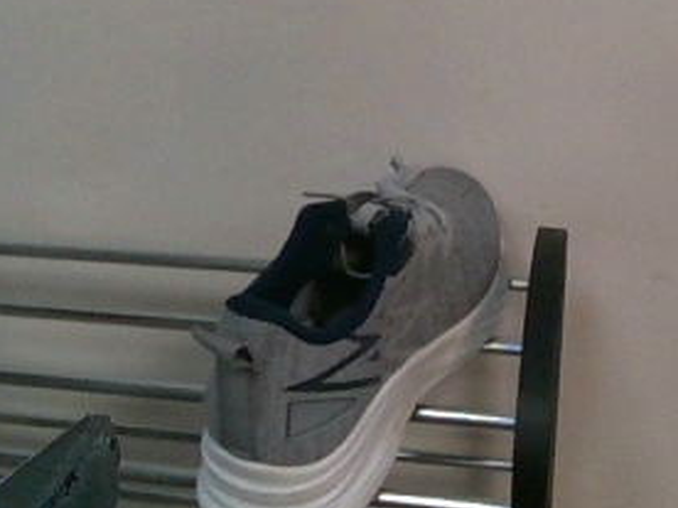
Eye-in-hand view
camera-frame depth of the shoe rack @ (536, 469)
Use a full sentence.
From the lens, the shoe rack @ (536, 469) is about 0.436 meters away.
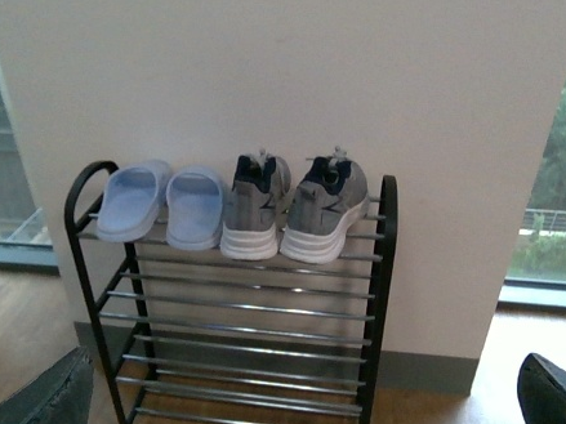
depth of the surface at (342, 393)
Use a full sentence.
From the lens, the surface at (342, 393) is about 1.026 meters away.
